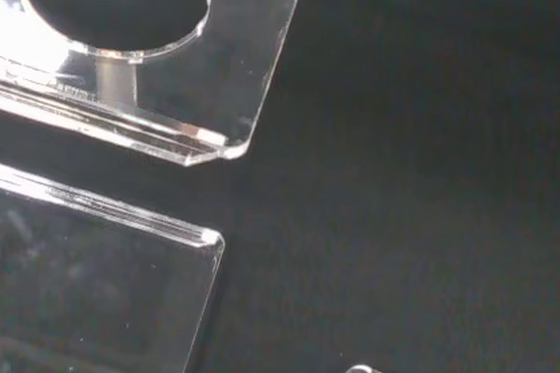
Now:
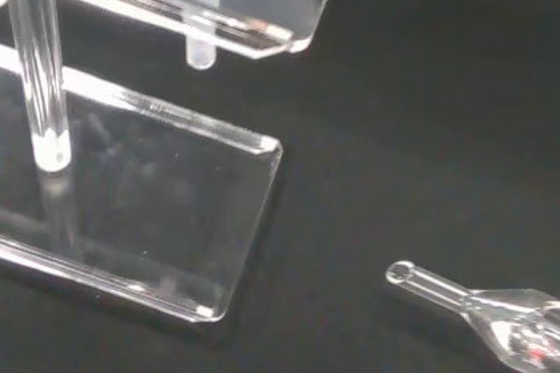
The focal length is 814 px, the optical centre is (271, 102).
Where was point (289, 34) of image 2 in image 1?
[223, 138]
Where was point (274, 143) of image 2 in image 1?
[216, 236]
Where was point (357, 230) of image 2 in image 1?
[308, 329]
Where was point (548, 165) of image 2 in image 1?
[506, 248]
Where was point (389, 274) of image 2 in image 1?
out of view
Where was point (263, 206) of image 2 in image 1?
[205, 307]
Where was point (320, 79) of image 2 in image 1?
[264, 162]
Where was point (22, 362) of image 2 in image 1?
out of view
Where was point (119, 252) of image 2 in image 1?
[42, 368]
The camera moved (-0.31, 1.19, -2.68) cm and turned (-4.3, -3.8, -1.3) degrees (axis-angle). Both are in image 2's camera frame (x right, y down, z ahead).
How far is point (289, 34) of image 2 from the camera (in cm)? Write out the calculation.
Same point in image 1: (223, 138)
Lens distortion: small
Without the rotation = (223, 138) rotated by (4.3, 3.8, 1.3) degrees = (277, 76)
Shift in y = 76 − 34 = 42 px
Pixels from centre = 76 − 102 = -26 px
Depth = (focal length × move down − pixels from centre × move ahead) / shift = (814 × 1.19 − (-26) × (-2.68)) / 42 = (968.66 − 69.68) / 42 = 898.98 / 42 = 21.4 cm
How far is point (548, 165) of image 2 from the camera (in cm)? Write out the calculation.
Same point in image 1: (506, 248)
Lens distortion: small
Without the rotation = (506, 248) rotated by (4.3, 3.8, 1.3) degrees = (560, 194)
Shift in y = 194 − 165 = 29 px
Pixels from centre = 194 − 102 = 92 px
Depth = (focal length × move down − pixels from centre × move ahead) / shift = (814 × 1.19 − 92 × (-2.68)) / 29 = (968.66 − (-246.56)) / 29 = 1215.22 / 29 = 41.9 cm
